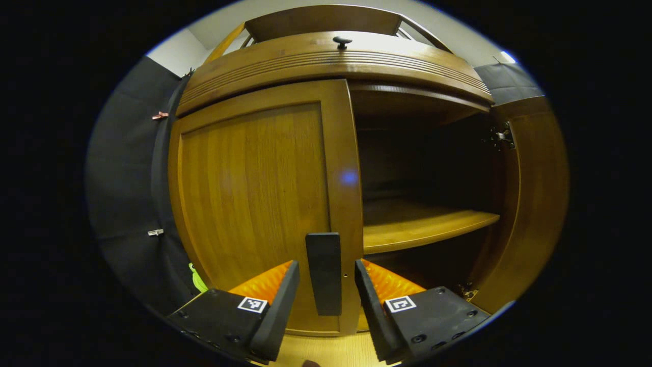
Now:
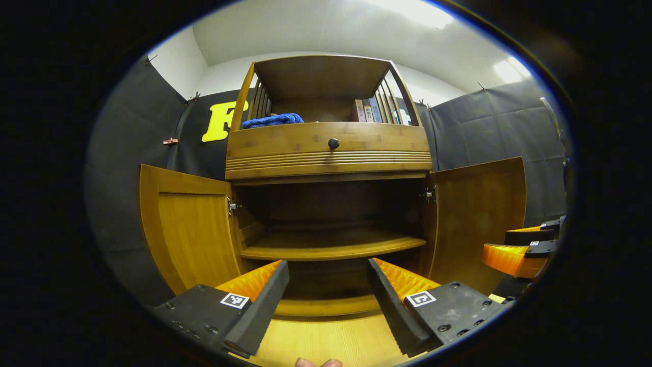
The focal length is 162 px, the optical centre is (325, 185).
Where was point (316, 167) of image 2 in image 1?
[314, 68]
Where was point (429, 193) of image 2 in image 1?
[501, 135]
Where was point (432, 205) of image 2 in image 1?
[509, 152]
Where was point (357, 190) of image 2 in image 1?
[381, 150]
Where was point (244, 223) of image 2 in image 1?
hidden
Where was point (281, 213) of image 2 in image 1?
hidden
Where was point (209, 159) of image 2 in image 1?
hidden
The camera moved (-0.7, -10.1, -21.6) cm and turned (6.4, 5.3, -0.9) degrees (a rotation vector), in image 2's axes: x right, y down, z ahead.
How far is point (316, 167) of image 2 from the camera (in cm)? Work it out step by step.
Same point in image 1: (314, 68)
Lens distortion: too large to triangulate
Depth by eye ≈ 38.6 cm
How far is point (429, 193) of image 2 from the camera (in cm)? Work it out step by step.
Same point in image 1: (501, 135)
Lens distortion: too large to triangulate
Depth by eye ≈ 38.2 cm
